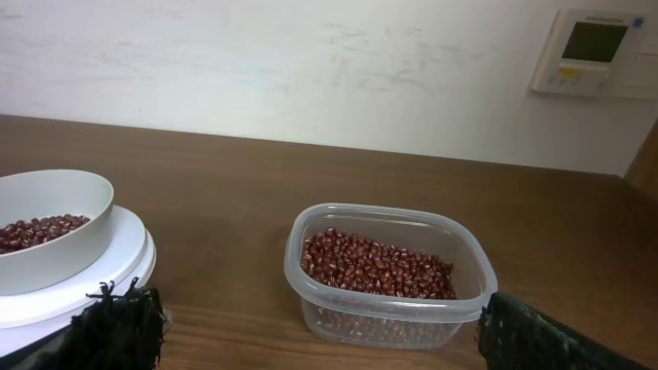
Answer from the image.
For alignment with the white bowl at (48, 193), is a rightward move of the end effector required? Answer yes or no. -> No.
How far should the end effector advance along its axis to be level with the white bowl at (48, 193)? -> 0.199 m.
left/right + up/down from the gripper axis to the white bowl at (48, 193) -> Left by 0.256 m and down by 0.063 m.
